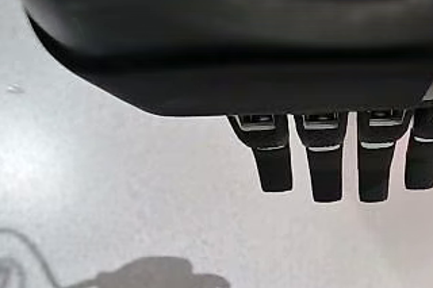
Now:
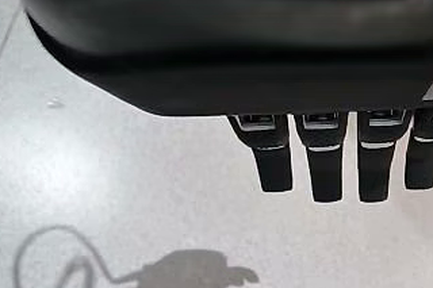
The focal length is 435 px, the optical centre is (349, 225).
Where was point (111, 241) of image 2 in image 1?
[61, 231]
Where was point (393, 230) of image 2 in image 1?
[351, 241]
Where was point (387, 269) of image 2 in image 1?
[343, 279]
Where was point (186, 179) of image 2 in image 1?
[145, 174]
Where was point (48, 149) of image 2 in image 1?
[3, 133]
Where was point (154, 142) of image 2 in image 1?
[116, 136]
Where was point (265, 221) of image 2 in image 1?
[224, 222]
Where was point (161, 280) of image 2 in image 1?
[110, 274]
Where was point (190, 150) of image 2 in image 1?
[152, 147]
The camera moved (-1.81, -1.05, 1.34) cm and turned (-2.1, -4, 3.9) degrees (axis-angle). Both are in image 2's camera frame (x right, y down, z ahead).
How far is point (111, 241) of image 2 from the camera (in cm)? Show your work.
In image 1: (61, 231)
Lens distortion: small
With the camera's turn undone = (61, 231) rotated by (2.1, 4, -3.9) degrees = (103, 233)
Parallax in x = 103 - 111 = -8 px, too small to triangulate
Estimated depth: about 55.0 cm
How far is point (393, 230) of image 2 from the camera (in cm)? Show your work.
In image 1: (351, 241)
Lens distortion: small
With the camera's turn undone = (351, 241) rotated by (2.1, 4, -3.9) degrees = (382, 224)
Parallax in x = 382 - 393 = -11 px
Pixels from centre = 382 - 349 = 33 px
Depth = (focal length * move right - pixels from centre * move ahead) / parallax = (435 * (-1.81) - 33 * 1.34) / (-11) = (-787.35 - 44.22) / (-11) = -831.57 / (-11) = 75.6 cm
